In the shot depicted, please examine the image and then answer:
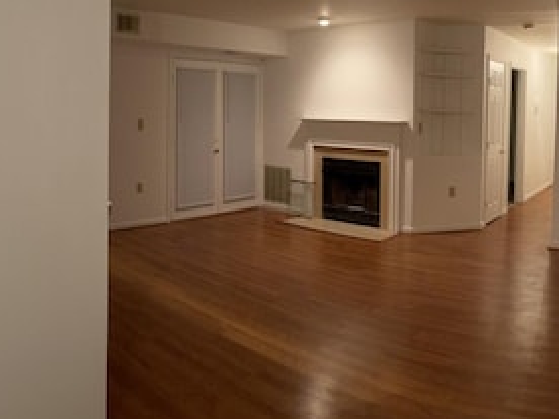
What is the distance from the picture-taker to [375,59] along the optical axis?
8580mm

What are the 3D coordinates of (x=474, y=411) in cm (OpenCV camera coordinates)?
(85, 90, 352)

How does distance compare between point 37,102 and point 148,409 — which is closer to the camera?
point 37,102

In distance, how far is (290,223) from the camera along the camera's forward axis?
8.86m

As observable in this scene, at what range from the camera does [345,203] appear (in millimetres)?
9154

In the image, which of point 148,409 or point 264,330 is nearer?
point 148,409

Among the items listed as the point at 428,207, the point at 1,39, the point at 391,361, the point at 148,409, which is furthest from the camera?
the point at 428,207

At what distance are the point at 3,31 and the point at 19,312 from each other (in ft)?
3.08

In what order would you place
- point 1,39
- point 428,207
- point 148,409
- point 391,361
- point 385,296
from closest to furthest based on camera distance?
point 1,39
point 148,409
point 391,361
point 385,296
point 428,207

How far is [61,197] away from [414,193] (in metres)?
6.42

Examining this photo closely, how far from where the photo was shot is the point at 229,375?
377 cm

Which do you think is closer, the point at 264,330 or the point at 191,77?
the point at 264,330

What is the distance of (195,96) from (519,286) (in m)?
4.39

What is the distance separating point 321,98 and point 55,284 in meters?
7.04

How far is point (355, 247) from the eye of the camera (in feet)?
25.0

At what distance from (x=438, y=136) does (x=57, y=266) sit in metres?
6.76

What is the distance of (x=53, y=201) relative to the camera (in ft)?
8.11

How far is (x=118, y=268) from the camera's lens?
6.27 metres

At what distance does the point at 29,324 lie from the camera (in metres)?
2.46

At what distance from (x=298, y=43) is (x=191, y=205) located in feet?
7.83

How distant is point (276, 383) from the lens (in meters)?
3.70

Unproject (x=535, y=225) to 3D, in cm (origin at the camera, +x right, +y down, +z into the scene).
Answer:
(291, 20, 942)

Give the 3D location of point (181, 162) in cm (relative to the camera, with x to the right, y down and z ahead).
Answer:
(-116, -55, 879)
